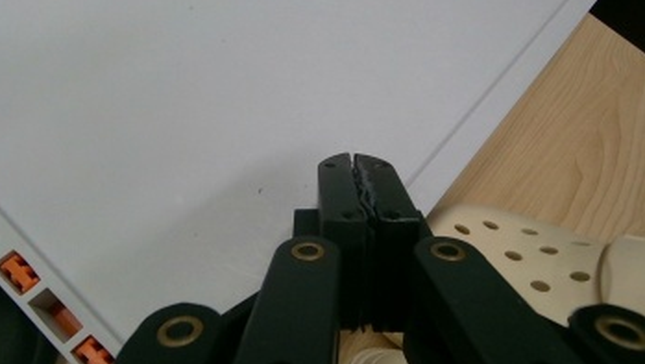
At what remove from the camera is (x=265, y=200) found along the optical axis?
4.32 inches

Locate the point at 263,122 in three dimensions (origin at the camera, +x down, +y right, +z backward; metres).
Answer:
(-0.018, -0.018, -0.119)

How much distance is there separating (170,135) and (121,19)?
4.4 centimetres

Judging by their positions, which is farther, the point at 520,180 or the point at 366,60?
the point at 520,180

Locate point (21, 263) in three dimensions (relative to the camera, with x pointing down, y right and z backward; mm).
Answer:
(19, -69, -90)

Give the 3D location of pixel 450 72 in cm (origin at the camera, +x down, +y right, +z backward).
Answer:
(-3.8, 4.4, -14.1)

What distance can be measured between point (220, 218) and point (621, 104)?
0.454 metres

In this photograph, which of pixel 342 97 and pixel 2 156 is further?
pixel 342 97

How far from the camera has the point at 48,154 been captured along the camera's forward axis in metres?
0.101

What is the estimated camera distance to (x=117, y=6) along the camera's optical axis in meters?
0.125

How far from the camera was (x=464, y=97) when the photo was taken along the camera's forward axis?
13.8 centimetres

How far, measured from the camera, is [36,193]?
9.6 centimetres

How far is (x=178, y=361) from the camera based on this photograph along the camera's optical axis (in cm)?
5.0

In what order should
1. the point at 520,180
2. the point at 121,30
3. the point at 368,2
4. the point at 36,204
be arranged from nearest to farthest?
1. the point at 36,204
2. the point at 121,30
3. the point at 368,2
4. the point at 520,180

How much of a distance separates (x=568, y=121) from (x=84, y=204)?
0.412m

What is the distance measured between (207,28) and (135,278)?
8.1cm

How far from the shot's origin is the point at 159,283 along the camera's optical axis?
0.312ft

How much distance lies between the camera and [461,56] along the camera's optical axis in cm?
14.5

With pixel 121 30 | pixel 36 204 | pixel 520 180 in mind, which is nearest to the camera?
pixel 36 204

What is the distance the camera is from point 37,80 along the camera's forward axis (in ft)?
0.357

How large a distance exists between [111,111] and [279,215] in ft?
0.181
